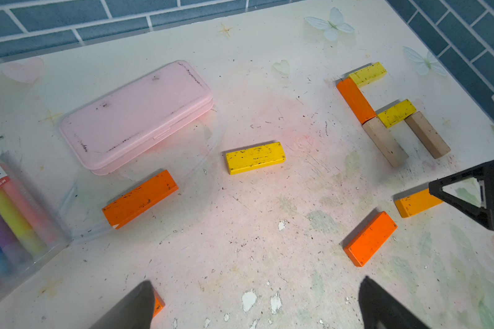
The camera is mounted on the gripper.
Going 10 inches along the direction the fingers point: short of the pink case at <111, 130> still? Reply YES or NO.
NO

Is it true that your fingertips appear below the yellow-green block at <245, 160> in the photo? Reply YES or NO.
YES.

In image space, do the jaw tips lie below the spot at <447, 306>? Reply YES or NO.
NO.

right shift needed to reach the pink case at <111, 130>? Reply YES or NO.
NO

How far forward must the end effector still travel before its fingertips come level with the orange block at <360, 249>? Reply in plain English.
Moving straight along its axis, the tool tip reaches the level of the orange block at <360, 249> after 5.9 inches.

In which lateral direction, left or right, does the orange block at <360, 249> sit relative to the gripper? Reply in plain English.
Compared with the jaws, the orange block at <360, 249> is off to the right.

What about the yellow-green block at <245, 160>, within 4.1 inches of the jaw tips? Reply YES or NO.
NO

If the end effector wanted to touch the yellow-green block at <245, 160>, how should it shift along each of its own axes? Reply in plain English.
The fingertips will meet the yellow-green block at <245, 160> after a gripper-frame move of 0.7 inches left, 2.0 inches down and 8.6 inches forward.

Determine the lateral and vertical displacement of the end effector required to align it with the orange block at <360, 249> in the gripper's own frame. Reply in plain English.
The sideways and vertical offset from the gripper's axis to the orange block at <360, 249> is 5.8 inches right and 5.8 inches down.

